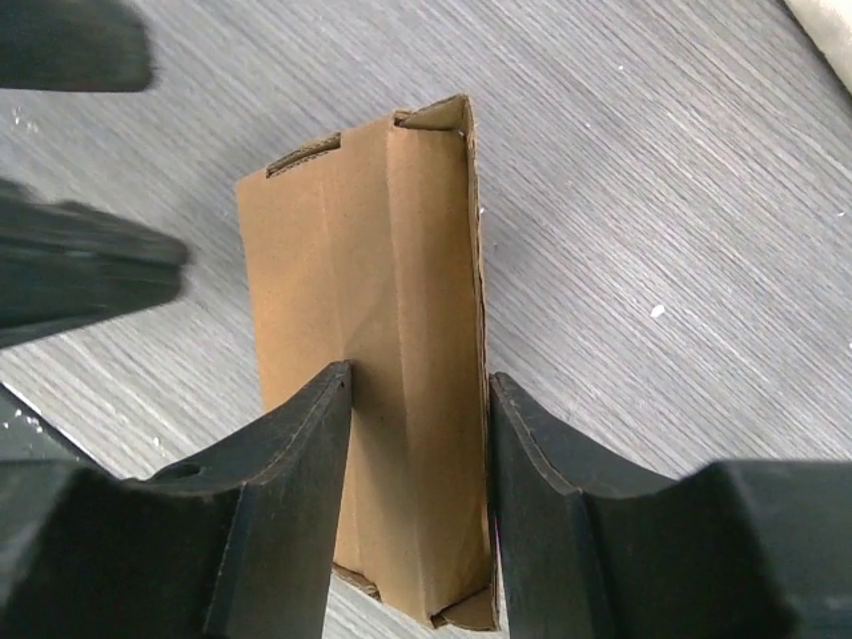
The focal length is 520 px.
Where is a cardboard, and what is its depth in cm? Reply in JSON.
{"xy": [360, 225], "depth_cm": 13.6}
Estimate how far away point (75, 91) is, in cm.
10.3
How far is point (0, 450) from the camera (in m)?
0.199
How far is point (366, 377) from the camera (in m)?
0.139
